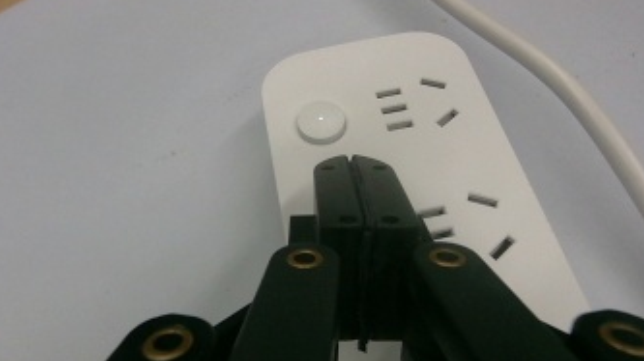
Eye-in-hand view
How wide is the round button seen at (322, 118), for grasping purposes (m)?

0.015 m

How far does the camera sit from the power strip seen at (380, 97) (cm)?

13.7 cm

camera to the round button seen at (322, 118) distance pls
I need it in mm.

130 mm

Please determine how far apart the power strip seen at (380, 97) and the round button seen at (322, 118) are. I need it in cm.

2.2 cm

